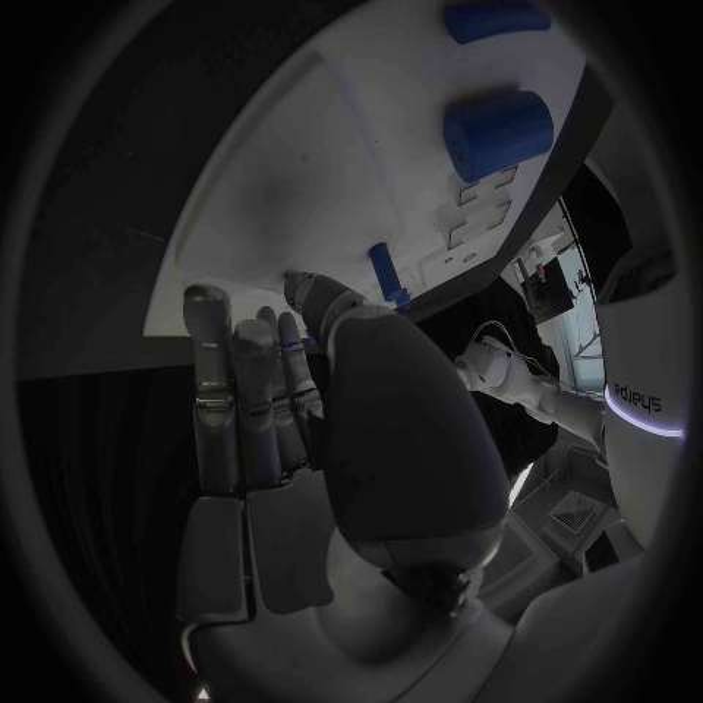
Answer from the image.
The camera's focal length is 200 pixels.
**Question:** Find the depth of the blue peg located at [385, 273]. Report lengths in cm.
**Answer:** 14.5 cm

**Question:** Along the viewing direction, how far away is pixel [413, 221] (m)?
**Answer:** 0.148 m

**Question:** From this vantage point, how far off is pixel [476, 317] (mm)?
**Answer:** 1214 mm

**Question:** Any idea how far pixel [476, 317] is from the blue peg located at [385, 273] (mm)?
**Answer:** 1400 mm

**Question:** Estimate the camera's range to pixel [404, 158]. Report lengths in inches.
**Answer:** 3.5 in

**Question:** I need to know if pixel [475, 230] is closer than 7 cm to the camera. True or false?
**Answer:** false

